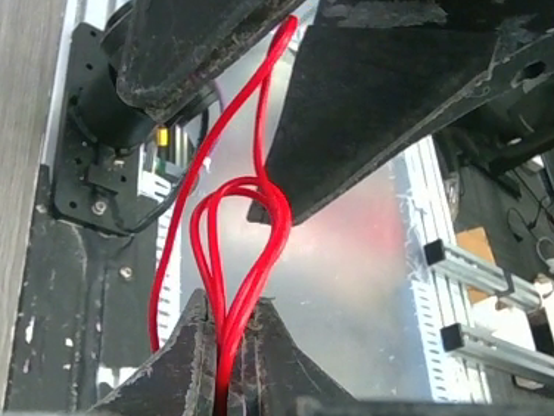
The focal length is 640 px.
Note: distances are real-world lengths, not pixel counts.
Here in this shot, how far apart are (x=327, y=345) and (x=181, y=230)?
184 mm

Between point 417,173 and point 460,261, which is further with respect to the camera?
point 417,173

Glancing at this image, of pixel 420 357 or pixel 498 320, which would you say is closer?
pixel 420 357

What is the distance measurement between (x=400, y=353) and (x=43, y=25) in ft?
1.581

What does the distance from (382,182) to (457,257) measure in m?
0.138

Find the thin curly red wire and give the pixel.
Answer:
[226, 325]

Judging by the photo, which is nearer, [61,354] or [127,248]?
[61,354]

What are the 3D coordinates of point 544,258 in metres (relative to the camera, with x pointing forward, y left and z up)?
(3.241, -1.334, -0.256)

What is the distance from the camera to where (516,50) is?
0.160m

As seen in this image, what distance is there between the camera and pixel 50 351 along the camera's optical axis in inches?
16.41

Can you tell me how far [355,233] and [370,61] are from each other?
0.567m

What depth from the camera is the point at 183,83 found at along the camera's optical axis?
0.388 ft

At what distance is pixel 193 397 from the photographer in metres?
0.086

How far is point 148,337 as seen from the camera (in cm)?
47.2

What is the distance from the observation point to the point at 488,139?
2855mm

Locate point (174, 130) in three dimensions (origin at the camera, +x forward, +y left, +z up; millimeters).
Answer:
(599, 97, 73)

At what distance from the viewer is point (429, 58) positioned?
0.168 m

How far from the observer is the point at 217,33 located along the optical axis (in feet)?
0.379
